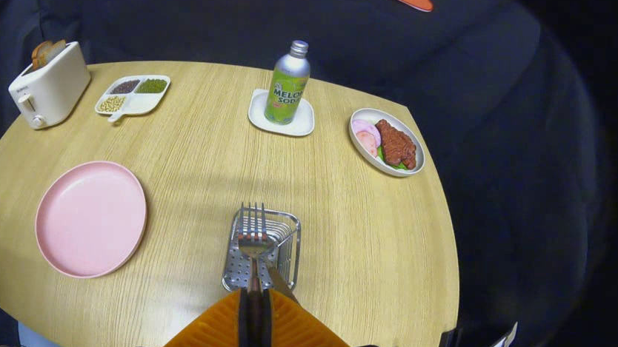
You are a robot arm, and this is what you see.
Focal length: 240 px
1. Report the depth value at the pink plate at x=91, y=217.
Roughly 9.6 in.
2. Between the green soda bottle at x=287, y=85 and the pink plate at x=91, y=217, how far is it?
Roughly 15.6 in.
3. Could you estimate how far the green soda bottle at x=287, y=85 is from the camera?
Roughly 15.1 in.
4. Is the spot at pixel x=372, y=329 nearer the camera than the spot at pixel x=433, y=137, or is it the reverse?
The spot at pixel x=372, y=329.
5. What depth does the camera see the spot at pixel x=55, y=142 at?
Roughly 11.2 in.
